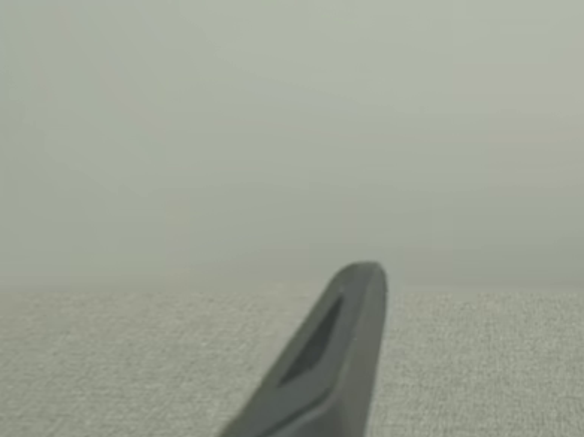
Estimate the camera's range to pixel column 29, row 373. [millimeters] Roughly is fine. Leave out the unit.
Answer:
409
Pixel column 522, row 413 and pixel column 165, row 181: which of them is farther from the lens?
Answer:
pixel column 165, row 181
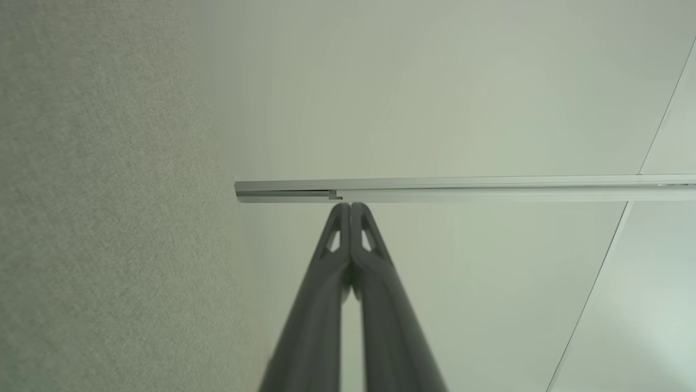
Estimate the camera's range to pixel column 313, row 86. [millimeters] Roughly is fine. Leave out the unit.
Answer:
655
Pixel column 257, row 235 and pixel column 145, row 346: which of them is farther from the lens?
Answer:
pixel column 257, row 235
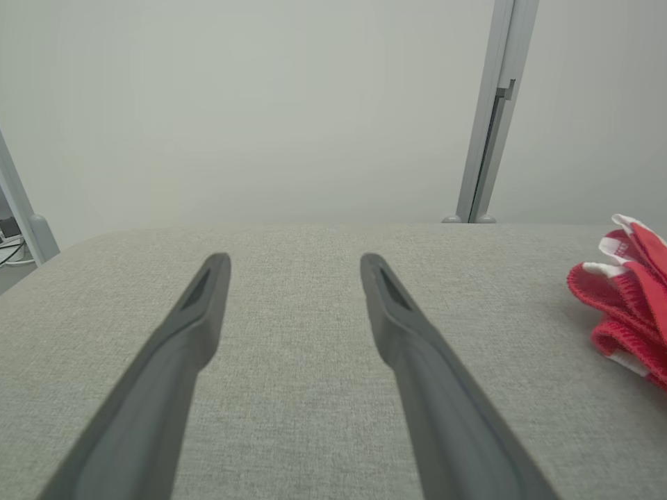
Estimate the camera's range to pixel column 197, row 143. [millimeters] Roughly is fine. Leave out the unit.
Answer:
690
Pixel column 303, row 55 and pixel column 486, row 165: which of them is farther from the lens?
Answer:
pixel column 486, row 165
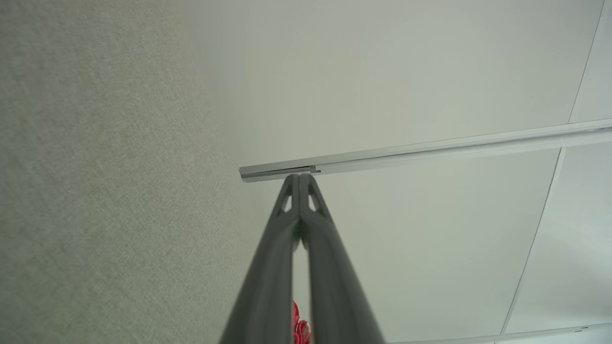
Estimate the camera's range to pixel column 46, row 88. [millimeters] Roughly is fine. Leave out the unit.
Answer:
139
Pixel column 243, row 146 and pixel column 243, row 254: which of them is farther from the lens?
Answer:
pixel column 243, row 146
